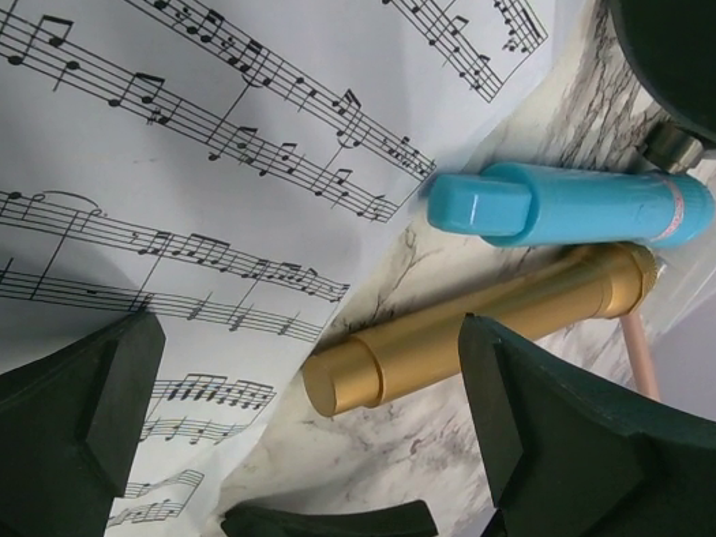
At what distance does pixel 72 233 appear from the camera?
0.12 metres

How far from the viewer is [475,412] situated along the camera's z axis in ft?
0.44

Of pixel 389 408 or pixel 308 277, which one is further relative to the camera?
pixel 389 408

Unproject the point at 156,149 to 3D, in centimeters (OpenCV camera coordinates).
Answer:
(-4.5, -2.7, 11.6)

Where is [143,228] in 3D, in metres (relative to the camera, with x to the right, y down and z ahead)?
(-0.052, -0.010, 0.127)

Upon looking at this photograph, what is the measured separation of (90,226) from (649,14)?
18.1 cm

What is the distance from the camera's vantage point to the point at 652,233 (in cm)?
27.5

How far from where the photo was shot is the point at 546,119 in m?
0.22

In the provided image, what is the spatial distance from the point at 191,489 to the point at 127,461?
11.6cm

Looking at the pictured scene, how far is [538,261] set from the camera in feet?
1.01

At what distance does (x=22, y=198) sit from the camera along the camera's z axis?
104 mm

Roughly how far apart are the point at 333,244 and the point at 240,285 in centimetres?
3.5

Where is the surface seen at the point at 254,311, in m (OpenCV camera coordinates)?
(-0.034, 0.014, 0.176)

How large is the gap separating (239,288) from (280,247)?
0.02m

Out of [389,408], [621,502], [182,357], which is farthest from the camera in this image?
[389,408]

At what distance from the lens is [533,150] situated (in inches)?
8.88

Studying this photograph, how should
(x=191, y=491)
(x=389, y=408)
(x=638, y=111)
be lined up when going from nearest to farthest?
(x=191, y=491) → (x=638, y=111) → (x=389, y=408)

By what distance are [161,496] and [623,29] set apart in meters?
0.25

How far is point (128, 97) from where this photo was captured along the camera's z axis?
10.5 centimetres

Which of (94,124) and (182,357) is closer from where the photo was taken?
(94,124)

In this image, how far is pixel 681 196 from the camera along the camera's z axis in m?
0.28
